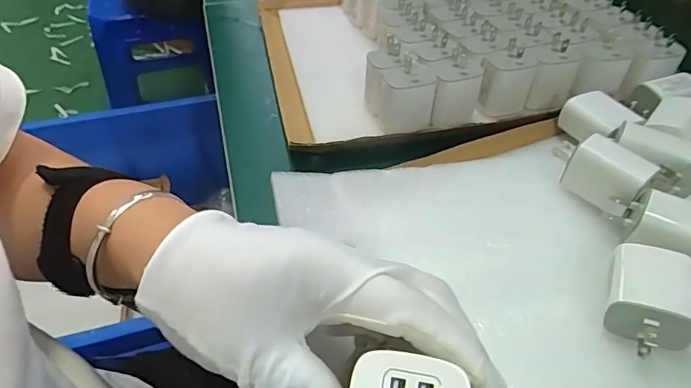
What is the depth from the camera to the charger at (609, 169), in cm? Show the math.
Opposite edges: (570, 156), (638, 194)
Physical size across the line of sight ≈ 5.2 cm
Size in pixels = √((638 − 570)² + (194 − 156)²) = 78 px
Focal length ≈ 490 px
Depth = focal length × physical size ÷ size in pixels = 490 × 5.2 ÷ 78 = 32.7 cm
